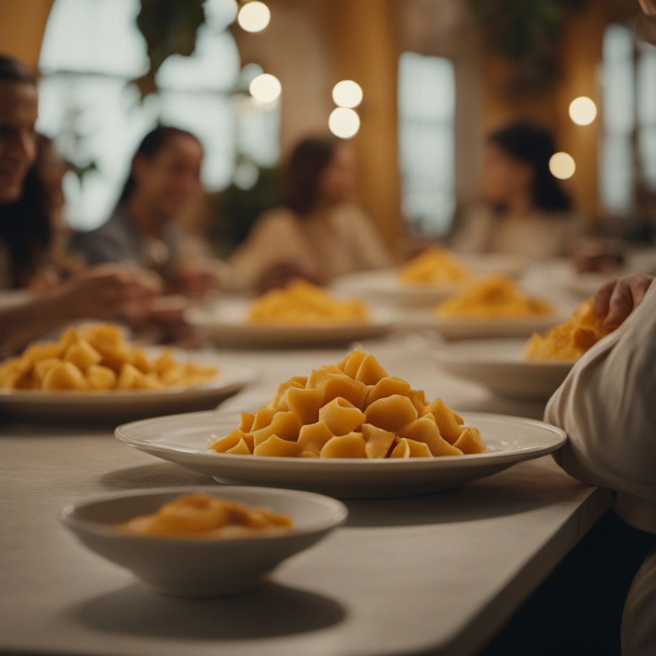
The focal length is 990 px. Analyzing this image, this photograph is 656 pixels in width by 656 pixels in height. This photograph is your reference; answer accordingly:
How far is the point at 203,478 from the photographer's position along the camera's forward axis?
99cm

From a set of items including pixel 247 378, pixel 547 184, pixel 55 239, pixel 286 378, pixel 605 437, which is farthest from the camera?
pixel 547 184

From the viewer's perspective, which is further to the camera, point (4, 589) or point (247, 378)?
point (247, 378)

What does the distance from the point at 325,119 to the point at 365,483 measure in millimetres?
7740

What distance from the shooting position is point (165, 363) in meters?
1.47

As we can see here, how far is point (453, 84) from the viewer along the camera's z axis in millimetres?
9688

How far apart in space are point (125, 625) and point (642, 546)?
39.9 inches

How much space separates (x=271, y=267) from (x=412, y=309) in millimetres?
635

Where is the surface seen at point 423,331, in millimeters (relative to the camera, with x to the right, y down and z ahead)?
(215, 8, 2244)

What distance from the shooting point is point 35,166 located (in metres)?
2.74

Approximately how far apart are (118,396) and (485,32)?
875 centimetres

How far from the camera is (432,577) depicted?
0.68 m

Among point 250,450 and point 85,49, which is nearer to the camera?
point 250,450

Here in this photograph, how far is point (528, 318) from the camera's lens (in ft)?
7.19

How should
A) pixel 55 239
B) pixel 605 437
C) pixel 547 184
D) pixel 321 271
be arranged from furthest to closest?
pixel 547 184 > pixel 321 271 > pixel 55 239 > pixel 605 437

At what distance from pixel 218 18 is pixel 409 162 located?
5.56 metres

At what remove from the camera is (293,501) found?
2.26ft

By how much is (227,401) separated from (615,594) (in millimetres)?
628

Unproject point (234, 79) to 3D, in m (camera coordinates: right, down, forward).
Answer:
(-0.76, -2.04, 8.13)

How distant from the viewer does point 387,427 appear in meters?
0.89

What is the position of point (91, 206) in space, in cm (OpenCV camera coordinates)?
(-176, -90, 739)

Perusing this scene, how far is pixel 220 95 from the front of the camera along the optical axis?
8164 mm

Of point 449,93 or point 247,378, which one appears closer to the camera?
point 247,378
